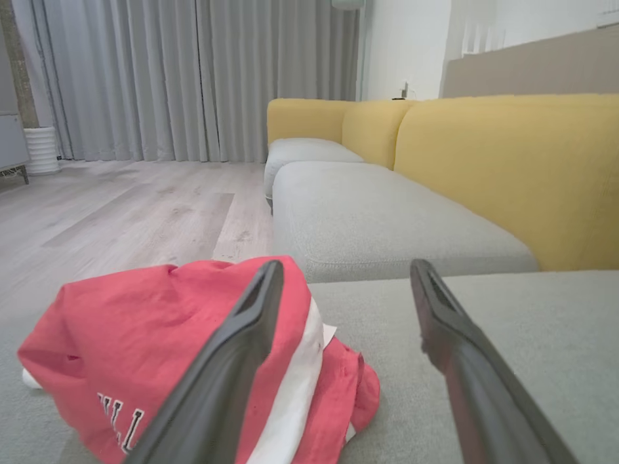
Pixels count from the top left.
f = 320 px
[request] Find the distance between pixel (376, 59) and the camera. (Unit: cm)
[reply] Maybe 277.2 centimetres.
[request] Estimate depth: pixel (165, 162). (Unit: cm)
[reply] Somewhere near 335.2 centimetres.
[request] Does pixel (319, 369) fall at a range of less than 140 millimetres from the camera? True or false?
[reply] false
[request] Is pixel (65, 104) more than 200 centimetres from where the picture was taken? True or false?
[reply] true
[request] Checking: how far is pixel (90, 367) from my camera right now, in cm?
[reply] About 18.4 centimetres.
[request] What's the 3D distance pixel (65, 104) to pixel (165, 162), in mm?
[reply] Estimated: 990 millimetres.
